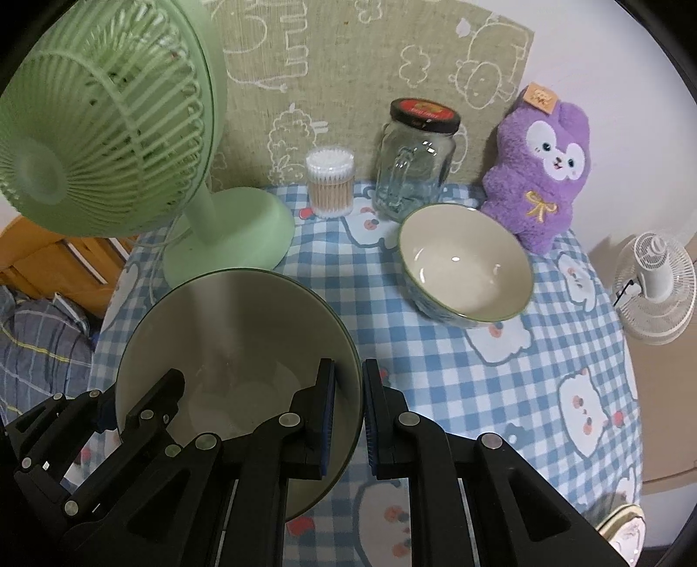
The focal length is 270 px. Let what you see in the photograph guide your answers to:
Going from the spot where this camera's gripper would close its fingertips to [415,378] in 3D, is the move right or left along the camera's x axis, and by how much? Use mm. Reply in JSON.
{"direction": "right", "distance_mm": 59}

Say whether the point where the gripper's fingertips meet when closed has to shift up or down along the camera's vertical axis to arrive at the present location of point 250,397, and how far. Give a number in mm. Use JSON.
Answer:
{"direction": "down", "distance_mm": 25}

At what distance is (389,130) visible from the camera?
22.9 cm

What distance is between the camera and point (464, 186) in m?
0.355

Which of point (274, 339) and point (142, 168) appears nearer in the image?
point (142, 168)

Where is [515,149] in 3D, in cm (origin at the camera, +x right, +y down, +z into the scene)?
(20.2, -17.8, 23.5)

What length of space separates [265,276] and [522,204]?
29.9cm

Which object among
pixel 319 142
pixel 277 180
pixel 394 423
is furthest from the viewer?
pixel 277 180

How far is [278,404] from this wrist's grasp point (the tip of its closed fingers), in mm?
53

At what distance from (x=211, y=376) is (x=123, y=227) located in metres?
0.118

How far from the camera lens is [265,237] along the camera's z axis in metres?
0.276

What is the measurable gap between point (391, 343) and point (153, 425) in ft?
0.644

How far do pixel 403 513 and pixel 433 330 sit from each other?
0.167 metres

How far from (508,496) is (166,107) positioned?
0.184 m

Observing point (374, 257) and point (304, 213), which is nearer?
point (374, 257)

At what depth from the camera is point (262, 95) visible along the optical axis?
0.767ft

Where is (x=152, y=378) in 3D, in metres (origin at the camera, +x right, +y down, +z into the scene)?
(-0.109, 0.045, 0.117)

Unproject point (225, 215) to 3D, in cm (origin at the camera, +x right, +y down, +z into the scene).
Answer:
(-14.5, -10.1, 28.9)

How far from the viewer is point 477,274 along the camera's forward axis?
244 millimetres

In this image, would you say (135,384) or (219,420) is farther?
(219,420)

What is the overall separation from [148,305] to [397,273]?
0.935 ft

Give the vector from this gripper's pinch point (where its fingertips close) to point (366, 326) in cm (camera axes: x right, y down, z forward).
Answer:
(1.7, -1.1, 11.5)

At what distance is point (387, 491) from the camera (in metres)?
0.170

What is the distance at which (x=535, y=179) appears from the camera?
0.232m

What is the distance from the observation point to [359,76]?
0.224 m

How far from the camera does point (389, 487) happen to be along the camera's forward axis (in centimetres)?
17.2

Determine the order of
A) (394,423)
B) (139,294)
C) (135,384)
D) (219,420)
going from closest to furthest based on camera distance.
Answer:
(394,423), (135,384), (219,420), (139,294)
